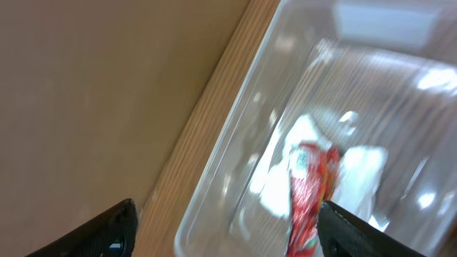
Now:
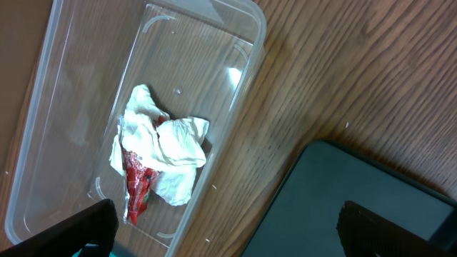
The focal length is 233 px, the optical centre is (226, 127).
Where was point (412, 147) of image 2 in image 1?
out of view
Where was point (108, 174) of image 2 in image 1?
[254, 207]
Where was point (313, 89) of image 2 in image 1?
out of view
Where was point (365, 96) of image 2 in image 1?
out of view
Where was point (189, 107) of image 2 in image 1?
[364, 138]
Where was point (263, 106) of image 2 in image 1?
out of view
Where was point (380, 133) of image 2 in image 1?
out of view
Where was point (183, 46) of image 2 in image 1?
[357, 76]
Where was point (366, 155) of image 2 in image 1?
out of view
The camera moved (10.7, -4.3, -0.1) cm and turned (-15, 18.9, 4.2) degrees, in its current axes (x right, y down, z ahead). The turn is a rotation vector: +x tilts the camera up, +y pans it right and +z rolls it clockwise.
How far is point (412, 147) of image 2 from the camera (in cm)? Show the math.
Match in image 1: out of view, so can't triangulate
Depth by eye: about 23.1 cm
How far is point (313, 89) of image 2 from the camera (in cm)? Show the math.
Match in image 1: out of view, so can't triangulate
Depth by eye: about 24.9 cm
